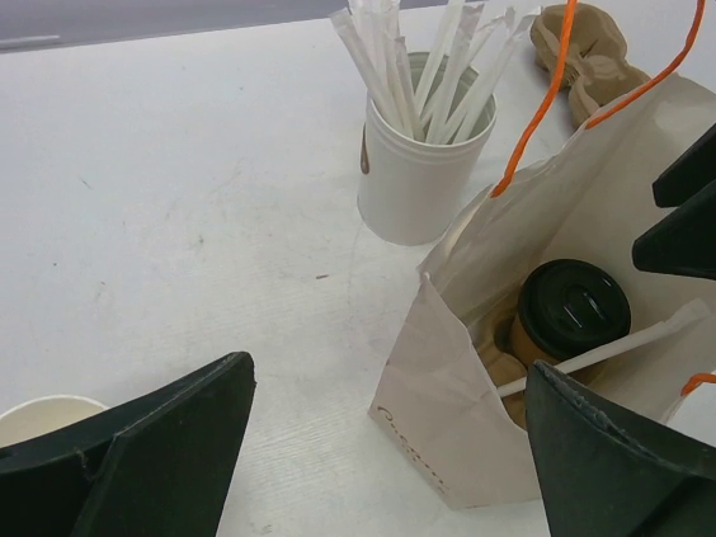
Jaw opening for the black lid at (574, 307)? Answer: 8.3 cm
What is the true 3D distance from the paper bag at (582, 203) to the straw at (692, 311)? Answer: 11.5 cm
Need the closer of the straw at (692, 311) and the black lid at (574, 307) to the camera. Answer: the straw
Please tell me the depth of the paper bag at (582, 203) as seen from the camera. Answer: 38.6 cm
